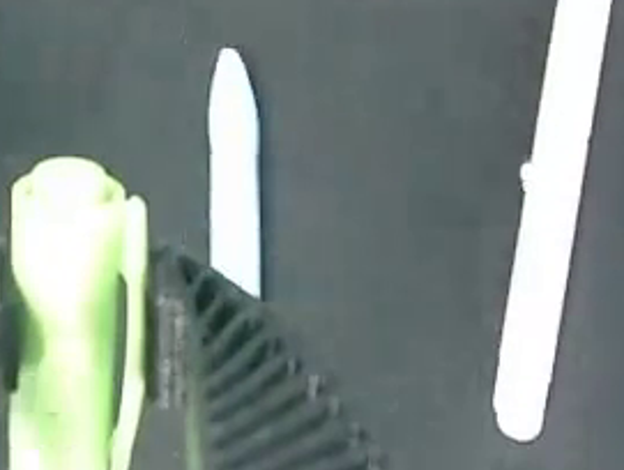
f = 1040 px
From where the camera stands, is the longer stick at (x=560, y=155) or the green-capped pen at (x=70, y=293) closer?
the green-capped pen
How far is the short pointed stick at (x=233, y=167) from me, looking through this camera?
~0.278 meters
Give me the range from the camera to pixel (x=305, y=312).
~0.284 meters
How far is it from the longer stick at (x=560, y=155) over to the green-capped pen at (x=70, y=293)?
~0.194 meters
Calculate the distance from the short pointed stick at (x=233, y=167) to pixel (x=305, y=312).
~0.044 meters
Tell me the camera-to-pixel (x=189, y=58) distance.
~0.275 meters
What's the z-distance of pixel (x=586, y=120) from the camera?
~0.288 meters
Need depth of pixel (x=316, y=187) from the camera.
~0.283 meters
